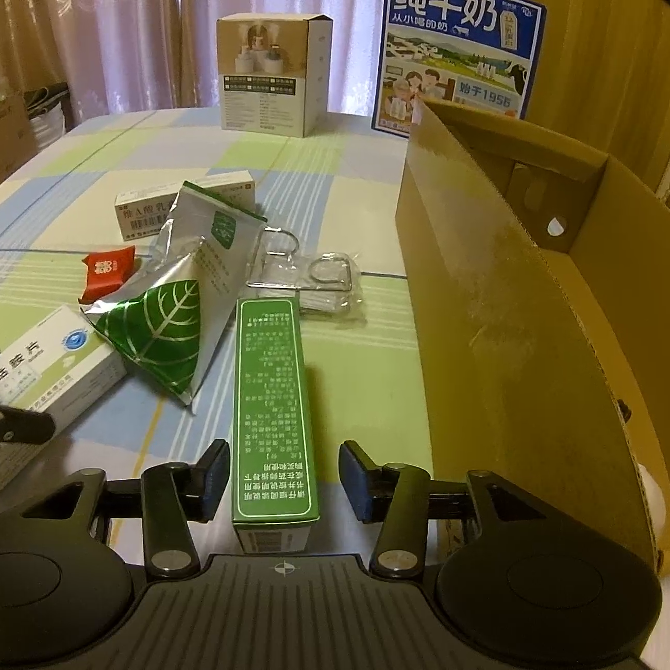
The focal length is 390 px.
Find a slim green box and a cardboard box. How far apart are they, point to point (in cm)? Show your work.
Slim green box: pixel (274, 478), depth ≈ 11.5 cm
Cardboard box: pixel (274, 59), depth ≈ 39.5 cm
Difference in the image plane ≈ 42.3 cm
Depth difference = 39.5 - 11.5 = 28.0 cm
Distance = √(difference in the image plane² + depth difference²) = √(42.3² + 28.0²) = 50.7 cm
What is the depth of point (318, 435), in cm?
20.2
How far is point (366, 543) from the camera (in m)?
0.163
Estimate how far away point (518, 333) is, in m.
0.108
